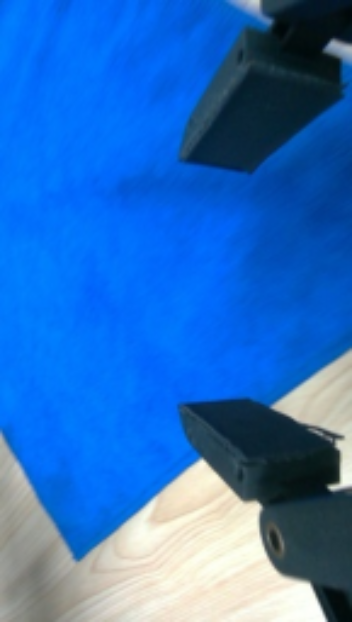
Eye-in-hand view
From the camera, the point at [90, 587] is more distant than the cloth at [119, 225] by 3.8cm.
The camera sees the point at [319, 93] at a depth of 6.9cm.
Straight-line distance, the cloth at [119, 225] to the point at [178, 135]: 5.2cm.
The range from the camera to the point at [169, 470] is 16.6cm.
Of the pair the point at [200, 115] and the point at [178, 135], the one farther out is the point at [178, 135].
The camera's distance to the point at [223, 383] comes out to 14.6cm.
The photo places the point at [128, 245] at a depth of 16.7cm.
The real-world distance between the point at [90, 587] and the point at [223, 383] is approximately 17.8cm.
